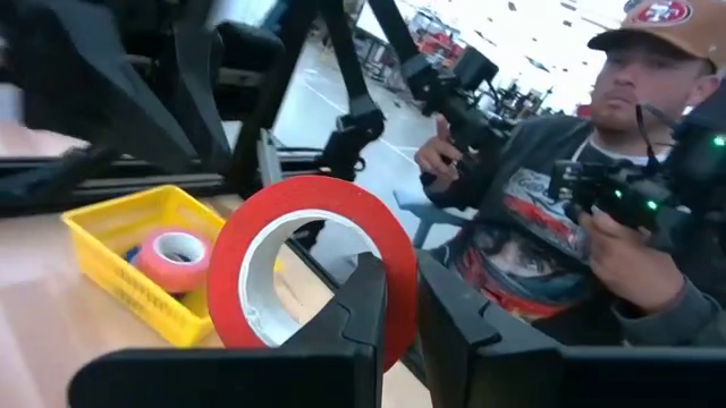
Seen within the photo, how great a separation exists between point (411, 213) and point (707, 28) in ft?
1.870

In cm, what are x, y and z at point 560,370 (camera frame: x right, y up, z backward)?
(1.9, -1.6, -3.6)

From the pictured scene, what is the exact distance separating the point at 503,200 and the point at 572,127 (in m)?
0.164

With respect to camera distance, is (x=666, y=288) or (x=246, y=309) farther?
(x=666, y=288)

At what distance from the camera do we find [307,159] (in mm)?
636

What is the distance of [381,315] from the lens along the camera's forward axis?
7.2 centimetres

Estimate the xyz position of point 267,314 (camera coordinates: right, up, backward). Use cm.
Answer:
(-3.1, -3.4, -11.6)

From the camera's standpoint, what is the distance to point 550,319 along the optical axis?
23.34 inches

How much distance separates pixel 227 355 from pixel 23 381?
308 millimetres

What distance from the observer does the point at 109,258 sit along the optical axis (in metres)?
0.287

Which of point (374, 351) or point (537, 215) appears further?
point (537, 215)

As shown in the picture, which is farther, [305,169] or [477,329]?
[305,169]

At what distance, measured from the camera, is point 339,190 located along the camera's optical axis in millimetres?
107

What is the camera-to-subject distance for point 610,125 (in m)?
0.531

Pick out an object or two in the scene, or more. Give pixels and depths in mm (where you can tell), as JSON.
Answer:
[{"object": "person", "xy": [590, 227]}, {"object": "red tape roll", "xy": [297, 215], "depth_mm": 108}]

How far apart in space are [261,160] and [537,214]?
1.479 ft

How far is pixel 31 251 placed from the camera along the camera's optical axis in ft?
1.026

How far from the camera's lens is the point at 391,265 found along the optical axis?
0.101 m
